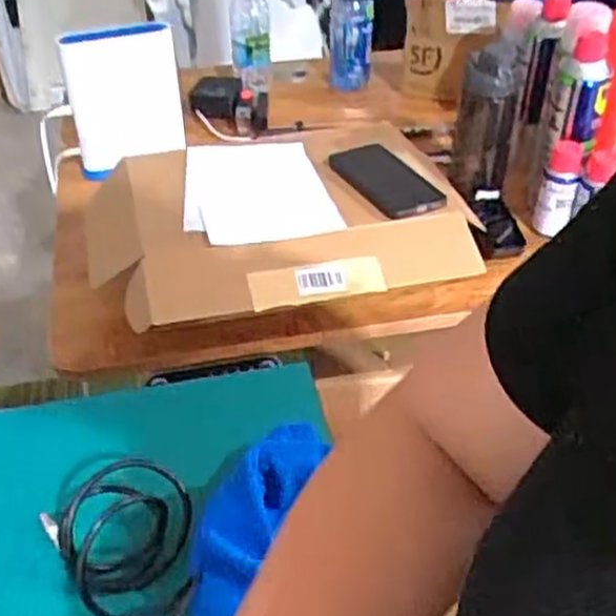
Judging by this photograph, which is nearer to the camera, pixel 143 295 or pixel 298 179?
pixel 143 295

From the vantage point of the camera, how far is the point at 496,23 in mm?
1167

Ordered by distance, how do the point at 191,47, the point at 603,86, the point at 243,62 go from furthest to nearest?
the point at 191,47 → the point at 243,62 → the point at 603,86

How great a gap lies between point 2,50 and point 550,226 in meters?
1.82

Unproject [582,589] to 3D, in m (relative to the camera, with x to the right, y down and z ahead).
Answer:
(0.107, 0.109, 0.314)

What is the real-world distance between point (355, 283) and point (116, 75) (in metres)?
0.45

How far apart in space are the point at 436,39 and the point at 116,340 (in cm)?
70.0

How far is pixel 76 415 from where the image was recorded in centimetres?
77.8

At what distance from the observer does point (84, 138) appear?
43.73 inches

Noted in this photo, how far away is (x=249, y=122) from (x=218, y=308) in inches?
19.27

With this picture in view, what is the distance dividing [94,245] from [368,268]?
0.45m

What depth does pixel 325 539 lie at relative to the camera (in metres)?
0.36

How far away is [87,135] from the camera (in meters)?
1.11

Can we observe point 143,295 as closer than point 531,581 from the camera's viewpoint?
No

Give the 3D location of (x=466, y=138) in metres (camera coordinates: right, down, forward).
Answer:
(0.219, -0.236, 1.107)

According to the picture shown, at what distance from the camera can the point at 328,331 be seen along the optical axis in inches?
35.61

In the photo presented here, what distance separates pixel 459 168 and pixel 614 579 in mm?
880

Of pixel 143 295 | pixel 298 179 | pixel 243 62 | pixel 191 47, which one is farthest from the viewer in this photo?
pixel 191 47

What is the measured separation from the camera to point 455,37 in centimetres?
121.0

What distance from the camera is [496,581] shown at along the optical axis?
0.33m

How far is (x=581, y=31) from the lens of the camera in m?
0.97

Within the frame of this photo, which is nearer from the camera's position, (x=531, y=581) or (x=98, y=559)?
(x=531, y=581)

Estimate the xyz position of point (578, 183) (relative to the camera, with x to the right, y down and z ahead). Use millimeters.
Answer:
(330, -152, 977)
